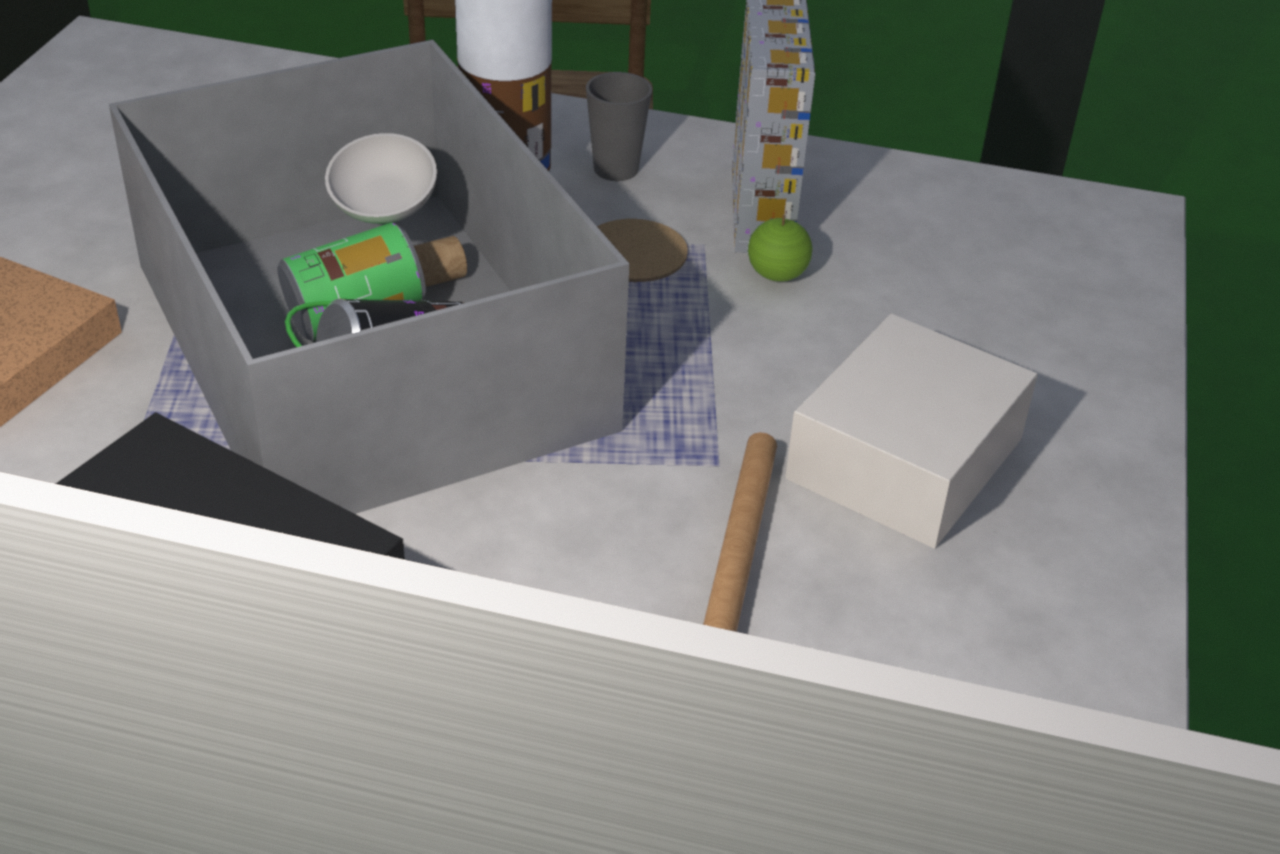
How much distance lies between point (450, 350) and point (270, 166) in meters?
0.400

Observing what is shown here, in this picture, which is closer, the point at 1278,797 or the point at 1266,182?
the point at 1278,797

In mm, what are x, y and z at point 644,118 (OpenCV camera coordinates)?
(4, -308, 1606)

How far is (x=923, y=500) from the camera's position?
1.232 meters

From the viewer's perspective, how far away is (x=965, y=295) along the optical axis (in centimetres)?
151.5

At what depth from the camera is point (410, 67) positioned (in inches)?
59.07

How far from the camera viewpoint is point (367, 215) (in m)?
1.390

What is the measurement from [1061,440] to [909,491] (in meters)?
0.198

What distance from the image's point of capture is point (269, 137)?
1.475 meters

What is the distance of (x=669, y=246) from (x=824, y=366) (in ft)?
0.724

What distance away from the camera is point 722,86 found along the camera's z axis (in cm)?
375.5

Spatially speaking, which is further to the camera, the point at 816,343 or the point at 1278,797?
the point at 816,343

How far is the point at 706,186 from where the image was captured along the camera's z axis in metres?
1.643

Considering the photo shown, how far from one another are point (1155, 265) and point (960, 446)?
451 millimetres

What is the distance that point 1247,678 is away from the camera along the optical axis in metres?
2.424

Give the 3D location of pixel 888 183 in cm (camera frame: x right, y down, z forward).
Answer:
(25.7, -25.2, 166.1)
